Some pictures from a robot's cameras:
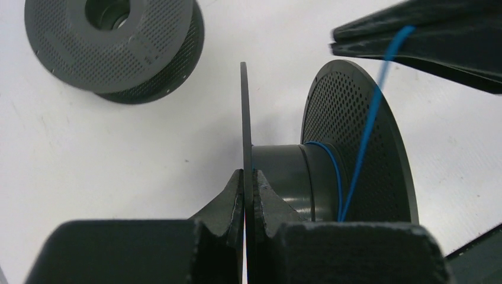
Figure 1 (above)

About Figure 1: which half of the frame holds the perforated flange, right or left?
right

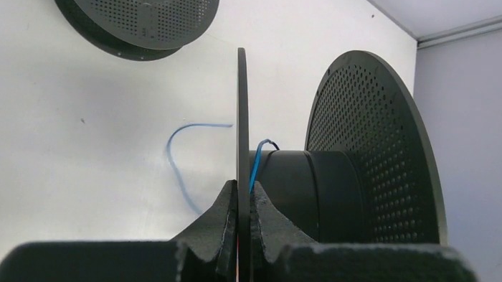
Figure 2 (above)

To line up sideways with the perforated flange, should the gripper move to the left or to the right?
right

